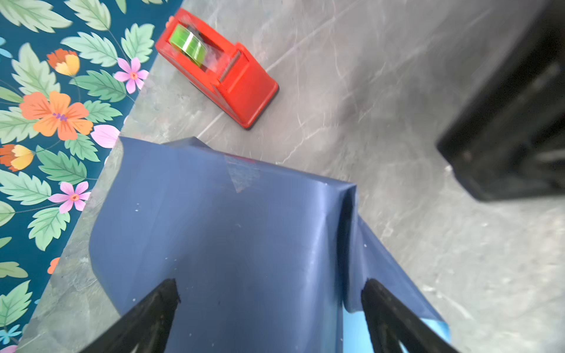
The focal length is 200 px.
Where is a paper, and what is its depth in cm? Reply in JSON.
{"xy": [228, 244], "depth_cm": 11.9}
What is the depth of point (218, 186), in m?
0.13
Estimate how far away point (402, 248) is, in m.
0.15
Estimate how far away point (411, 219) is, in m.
0.15
